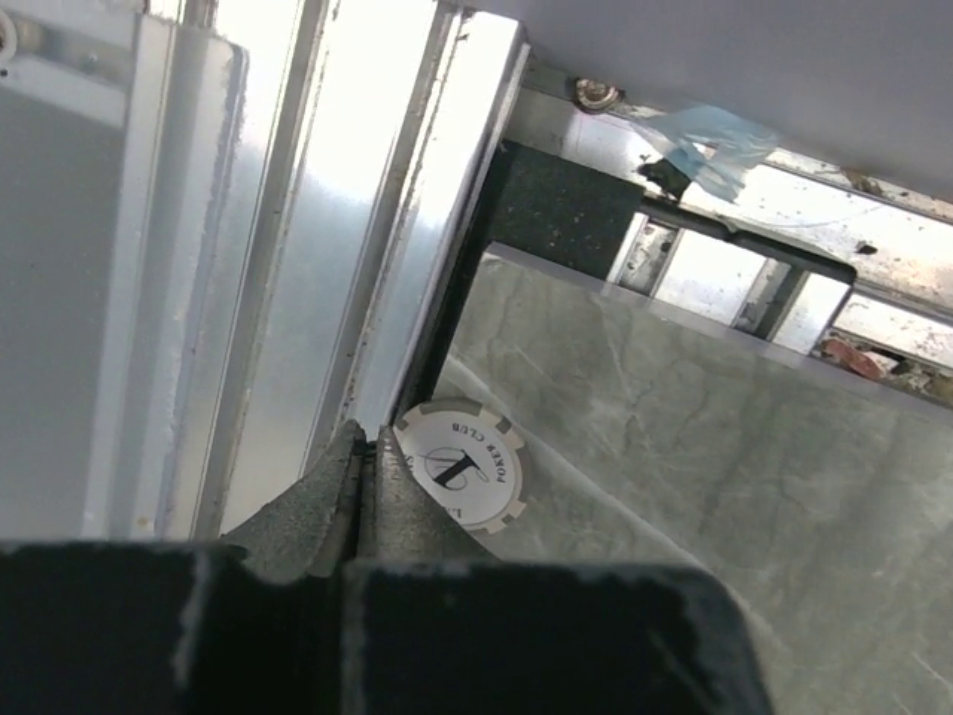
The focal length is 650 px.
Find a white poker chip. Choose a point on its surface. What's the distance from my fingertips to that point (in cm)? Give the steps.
Where the fingertips would meet: at (370, 437), depth ~ 14.9 cm
White poker chip: at (462, 446), depth ~ 16.9 cm
Ahead = object depth - fingertip depth = 16.9 - 14.9 = 2.0 cm
Right of the fingertips ~ 2.3 cm
Down from the fingertips ~ 0.5 cm
Distance = sqrt(ahead**2 + right**2 + down**2) = sqrt(2.0**2 + 2.3**2 + 0.5**2) = 3.1 cm
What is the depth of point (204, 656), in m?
0.03
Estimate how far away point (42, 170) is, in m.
0.18
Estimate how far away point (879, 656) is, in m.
0.16
